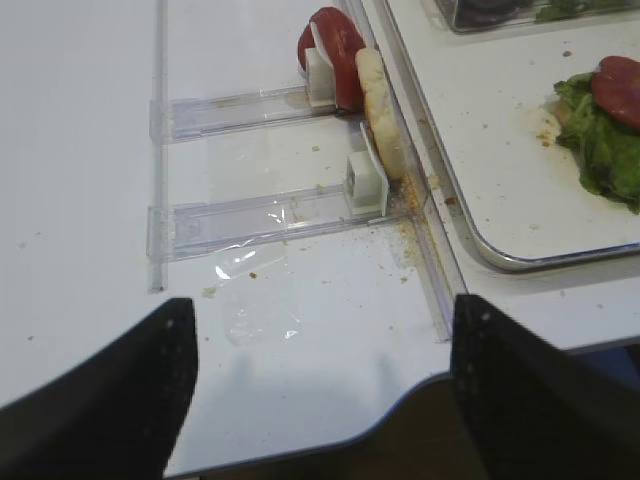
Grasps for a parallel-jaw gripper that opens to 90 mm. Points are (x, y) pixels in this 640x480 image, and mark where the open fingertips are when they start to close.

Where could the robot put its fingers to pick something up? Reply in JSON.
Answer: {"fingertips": [[339, 117], [406, 121]]}

